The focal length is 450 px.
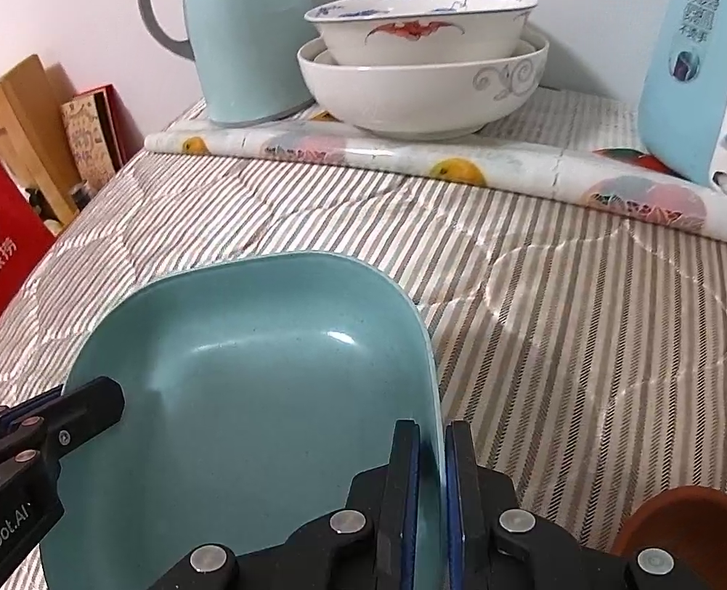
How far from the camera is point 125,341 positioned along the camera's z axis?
16.4 centimetres

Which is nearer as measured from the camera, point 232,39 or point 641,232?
point 641,232

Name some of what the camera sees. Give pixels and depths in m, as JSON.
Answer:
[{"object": "brown clay bowl", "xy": [691, 543], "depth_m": 0.120}]

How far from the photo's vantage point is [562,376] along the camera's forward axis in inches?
7.68

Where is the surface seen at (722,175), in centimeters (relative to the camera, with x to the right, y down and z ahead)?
(23.3, -8.5, 21.9)

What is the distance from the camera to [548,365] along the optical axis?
0.200m

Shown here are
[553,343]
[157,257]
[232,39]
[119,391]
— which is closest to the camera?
[119,391]

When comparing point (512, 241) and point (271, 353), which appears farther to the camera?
point (512, 241)

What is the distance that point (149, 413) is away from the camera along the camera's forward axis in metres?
0.161

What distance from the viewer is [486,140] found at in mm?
304

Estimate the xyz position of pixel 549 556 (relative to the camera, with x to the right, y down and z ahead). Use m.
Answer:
(0.030, 0.044, 0.061)

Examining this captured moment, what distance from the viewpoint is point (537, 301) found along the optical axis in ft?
0.738

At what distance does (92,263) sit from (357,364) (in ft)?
0.965

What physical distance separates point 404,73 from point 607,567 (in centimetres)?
26.4

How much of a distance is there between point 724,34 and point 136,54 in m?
0.731

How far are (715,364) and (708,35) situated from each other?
0.688 ft

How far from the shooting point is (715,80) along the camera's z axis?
0.634 feet

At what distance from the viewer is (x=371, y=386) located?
15.1 centimetres
